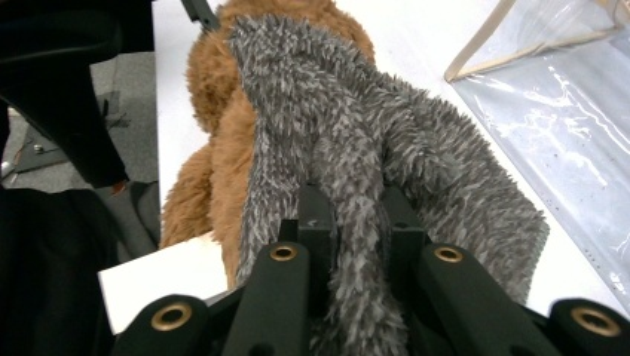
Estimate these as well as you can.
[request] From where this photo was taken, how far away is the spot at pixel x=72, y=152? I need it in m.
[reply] Estimated at 0.463m.
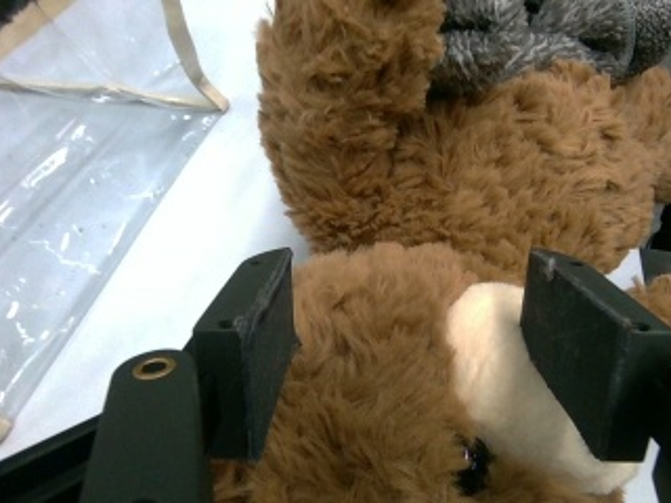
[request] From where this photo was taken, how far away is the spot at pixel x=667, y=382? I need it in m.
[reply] Estimated at 0.066m.
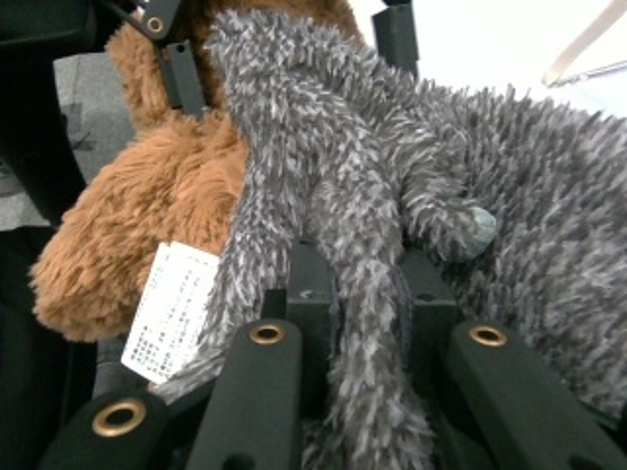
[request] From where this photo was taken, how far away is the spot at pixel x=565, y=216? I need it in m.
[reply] Estimated at 0.101m.
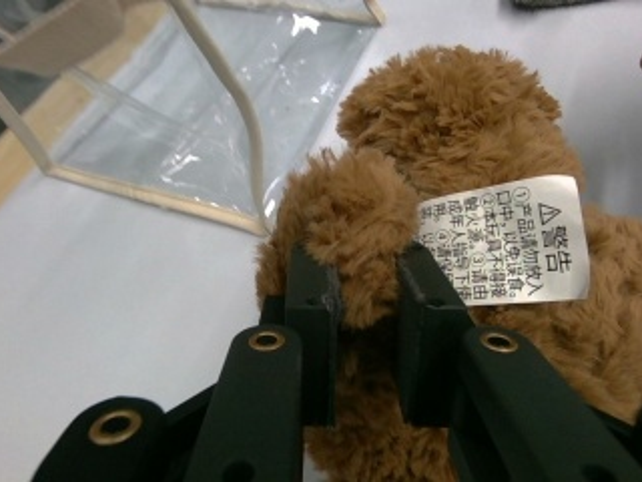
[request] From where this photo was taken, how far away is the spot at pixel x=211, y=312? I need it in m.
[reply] Estimated at 0.274m.
